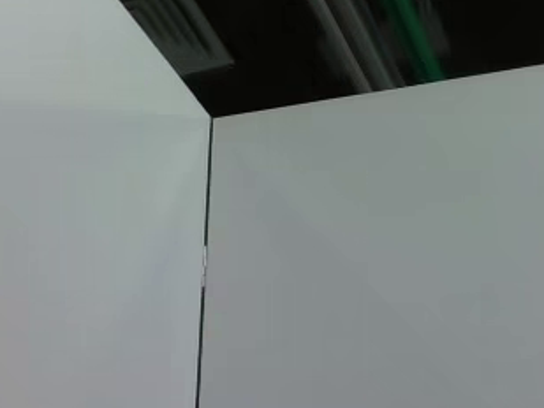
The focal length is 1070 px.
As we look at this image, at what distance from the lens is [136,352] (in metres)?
0.891

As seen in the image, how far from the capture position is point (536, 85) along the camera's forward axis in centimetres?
108.7

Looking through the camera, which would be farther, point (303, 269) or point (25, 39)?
point (303, 269)

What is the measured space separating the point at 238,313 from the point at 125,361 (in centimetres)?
18.8

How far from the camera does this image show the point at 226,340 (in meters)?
1.023

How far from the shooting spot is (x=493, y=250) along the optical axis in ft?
3.283

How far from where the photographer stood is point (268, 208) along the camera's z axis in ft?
3.590

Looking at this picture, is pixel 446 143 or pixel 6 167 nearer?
pixel 6 167

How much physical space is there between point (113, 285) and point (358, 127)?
359 millimetres

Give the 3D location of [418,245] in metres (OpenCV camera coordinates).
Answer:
(0.138, 0.039, 1.024)

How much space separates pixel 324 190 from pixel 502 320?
0.228 meters

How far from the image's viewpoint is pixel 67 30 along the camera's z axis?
0.879 meters

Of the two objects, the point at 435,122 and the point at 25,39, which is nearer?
the point at 25,39

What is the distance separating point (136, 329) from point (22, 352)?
18.5cm

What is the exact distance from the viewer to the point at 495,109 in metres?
1.084

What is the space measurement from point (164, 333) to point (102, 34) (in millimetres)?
273

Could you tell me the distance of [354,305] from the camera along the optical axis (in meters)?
1.007

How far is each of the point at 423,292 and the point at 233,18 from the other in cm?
271.0

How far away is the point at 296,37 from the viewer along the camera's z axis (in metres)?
3.709

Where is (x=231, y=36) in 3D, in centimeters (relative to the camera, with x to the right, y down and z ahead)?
(-14.0, -58.3, 367.9)

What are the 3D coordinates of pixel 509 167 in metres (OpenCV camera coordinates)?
(0.229, -0.035, 1.043)
